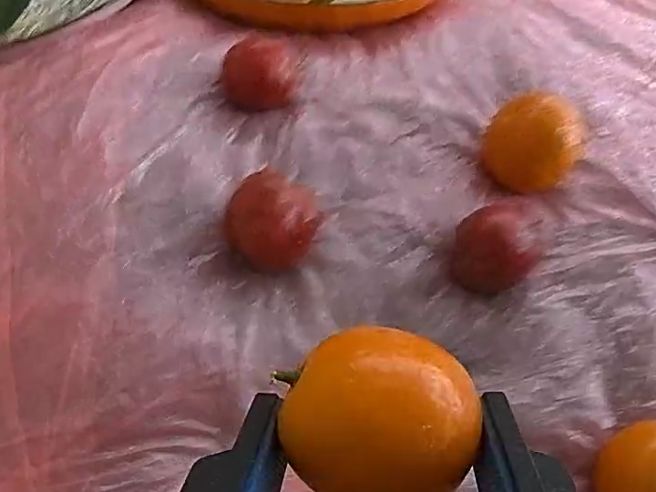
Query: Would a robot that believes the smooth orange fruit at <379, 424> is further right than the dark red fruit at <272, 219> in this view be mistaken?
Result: no
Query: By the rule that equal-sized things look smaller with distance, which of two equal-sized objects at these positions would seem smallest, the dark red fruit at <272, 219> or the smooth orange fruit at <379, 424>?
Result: the dark red fruit
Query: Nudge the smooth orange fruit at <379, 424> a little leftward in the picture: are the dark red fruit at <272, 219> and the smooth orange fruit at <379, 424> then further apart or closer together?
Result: closer together
